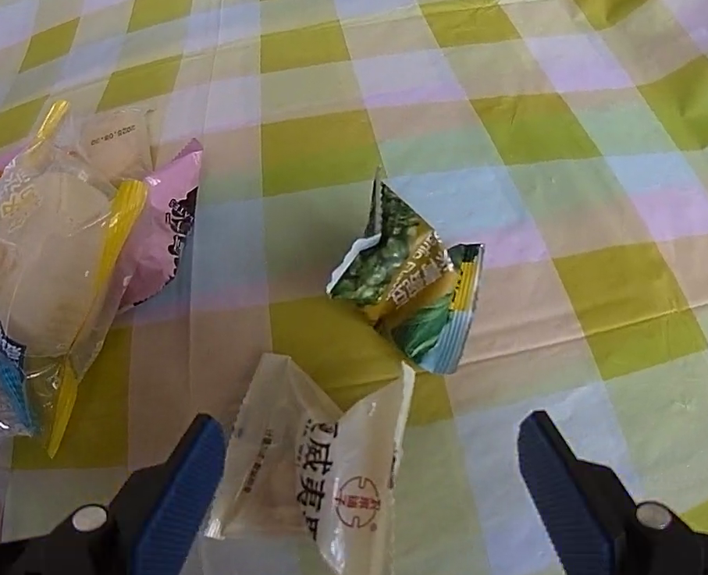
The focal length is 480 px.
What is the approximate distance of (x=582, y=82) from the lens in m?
0.249

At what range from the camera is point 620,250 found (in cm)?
18.5

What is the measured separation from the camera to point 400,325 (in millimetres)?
157

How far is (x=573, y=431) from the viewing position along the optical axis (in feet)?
0.478

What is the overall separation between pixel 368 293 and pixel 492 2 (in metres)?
0.270

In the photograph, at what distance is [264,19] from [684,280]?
0.320 metres

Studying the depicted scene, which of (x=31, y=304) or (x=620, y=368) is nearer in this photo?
(x=31, y=304)

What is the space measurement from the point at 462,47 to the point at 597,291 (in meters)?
0.185

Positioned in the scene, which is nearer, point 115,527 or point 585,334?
point 115,527

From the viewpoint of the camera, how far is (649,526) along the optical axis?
0.204 ft

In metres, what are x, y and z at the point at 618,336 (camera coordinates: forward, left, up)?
(0.163, -0.101, -0.018)

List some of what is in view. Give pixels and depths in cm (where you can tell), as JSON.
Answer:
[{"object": "yellow-edged bag", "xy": [55, 269], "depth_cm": 12.5}, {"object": "table", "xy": [570, 43], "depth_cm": 26.6}, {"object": "green packet", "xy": [414, 285], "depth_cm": 15.2}, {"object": "clear packet", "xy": [320, 471]}]

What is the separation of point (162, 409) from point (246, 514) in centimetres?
4.9

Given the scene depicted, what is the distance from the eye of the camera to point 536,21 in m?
0.278

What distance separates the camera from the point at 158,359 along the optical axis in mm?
169

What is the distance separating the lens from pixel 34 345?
129 mm

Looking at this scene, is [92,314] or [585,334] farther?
[585,334]

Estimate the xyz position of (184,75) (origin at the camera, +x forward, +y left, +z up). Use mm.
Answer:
(282, 112, 140)
